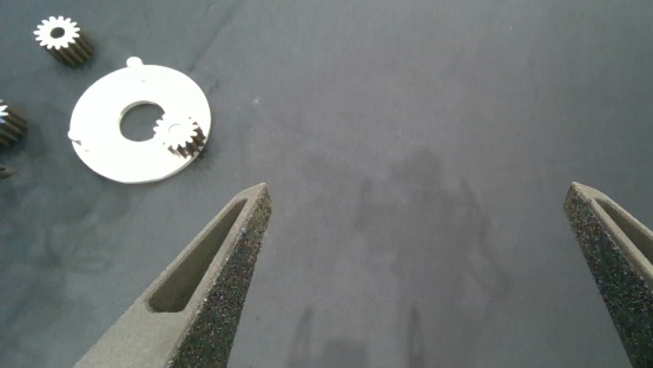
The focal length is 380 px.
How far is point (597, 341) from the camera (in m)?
0.403
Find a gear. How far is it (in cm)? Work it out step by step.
Position in the image: (64, 40)
Endpoints: (52, 54), (77, 26)
Span in pixels = √((77 − 52)² + (54 − 26)²) = 38 px
Physical span ≈ 4.1 cm
Depth = focal length × physical span ÷ span in pixels = 380 × 4.1 ÷ 38 = 41.0 cm
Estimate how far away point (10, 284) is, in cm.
36.0
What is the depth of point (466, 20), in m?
0.508
